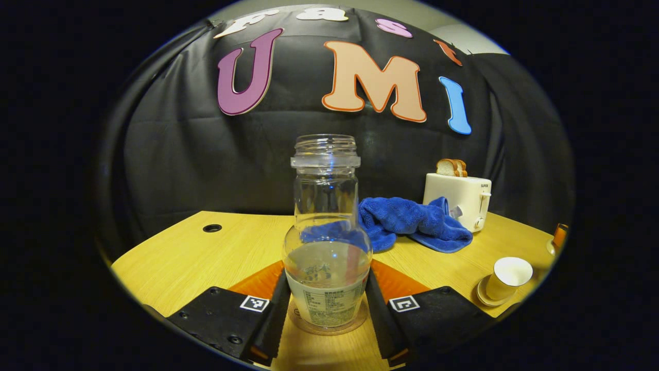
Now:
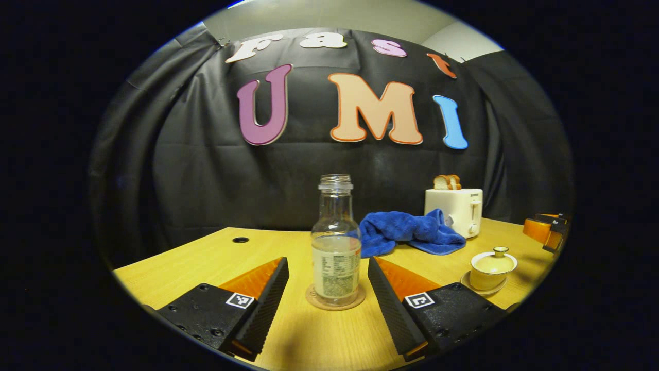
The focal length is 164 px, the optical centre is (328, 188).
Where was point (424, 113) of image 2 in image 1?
[429, 91]
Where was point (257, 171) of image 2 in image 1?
[232, 145]
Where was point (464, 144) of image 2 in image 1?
[468, 129]
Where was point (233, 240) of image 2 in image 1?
[205, 228]
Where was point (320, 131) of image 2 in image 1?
[309, 98]
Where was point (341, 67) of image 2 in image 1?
[339, 37]
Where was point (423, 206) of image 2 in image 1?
[423, 193]
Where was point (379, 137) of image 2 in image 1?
[379, 109]
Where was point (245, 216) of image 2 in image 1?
[220, 198]
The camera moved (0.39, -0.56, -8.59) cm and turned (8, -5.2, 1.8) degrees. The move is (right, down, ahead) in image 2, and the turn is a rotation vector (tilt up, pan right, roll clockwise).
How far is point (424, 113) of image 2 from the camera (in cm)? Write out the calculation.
In image 1: (429, 91)
Lens distortion: too large to triangulate
Depth ≈ 50.0 cm
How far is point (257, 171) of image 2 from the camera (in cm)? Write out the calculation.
In image 1: (232, 145)
Lens distortion: too large to triangulate
Depth ≈ 51.8 cm
